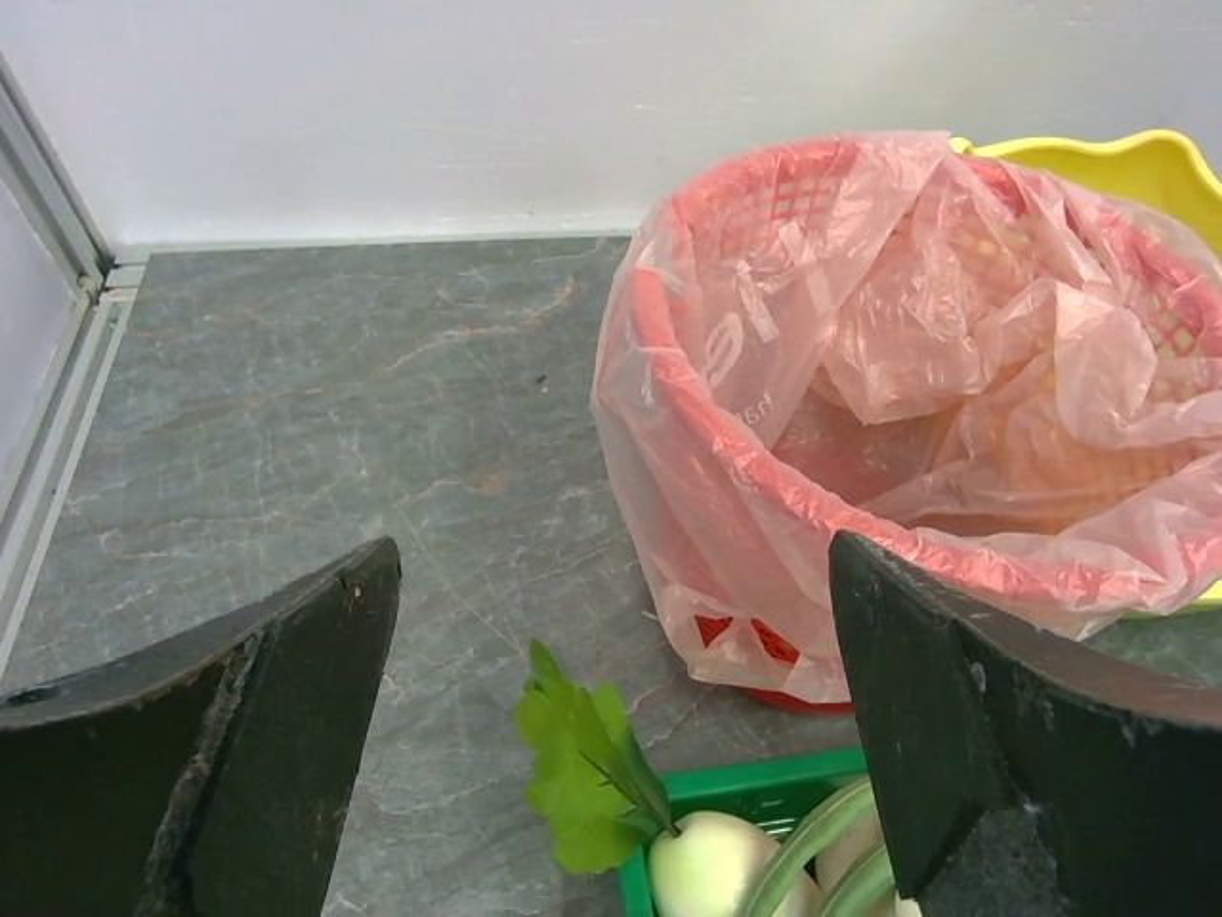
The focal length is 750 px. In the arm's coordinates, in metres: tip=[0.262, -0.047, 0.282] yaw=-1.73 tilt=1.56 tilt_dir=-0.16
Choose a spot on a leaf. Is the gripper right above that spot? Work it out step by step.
Leaf: pixel (596, 791)
Spot straight below the gripper: (587, 800)
Error right in the picture ≈ 0.003 m
Error up in the picture ≈ 0.005 m
Picture right, in the arm's axes = (cos(yaw), sin(yaw)) = (cos(-1.73), sin(-1.73)) = (-0.159, -0.987)
Picture up, in the arm's axes = (-sin(yaw), cos(yaw)) = (0.987, -0.159)
Move = error right × picture right + error up × picture up = 0.003 × (-0.159, -0.987) + 0.005 × (0.987, -0.159) = (0.004, -0.004) m
New position = tip + move = (0.262, -0.047) + (0.004, -0.004) = (0.266, -0.051) m
Distance to move = √(0.004² + (-0.004)²) = 0.006 m
Lined up (within 0.02 m)? 0.006 < 0.02, so yes
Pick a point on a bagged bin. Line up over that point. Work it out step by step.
Bagged bin: pixel (905, 342)
Spot straight below the gripper: (587, 800)
Error right in the picture ≈ 0.149 m
Error up in the picture ≈ 0.198 m
Picture right, in the arm's axes = (cos(yaw), sin(yaw)) = (cos(-1.73), sin(-1.73)) = (-0.159, -0.987)
Picture up, in the arm's axes = (-sin(yaw), cos(yaw)) = (0.987, -0.159)
Move = error right × picture right + error up × picture up = 0.149 × (-0.159, -0.987) + 0.198 × (0.987, -0.159) = (0.172, -0.179) m
New position = tip + move = (0.262, -0.047) + (0.172, -0.179) = (0.434, -0.226) m
Distance to move = √(0.172² + (-0.179)²) = 0.248 m
Lined up to begin with (within 0.02 m)? 0.248 ≥ 0.02, so no
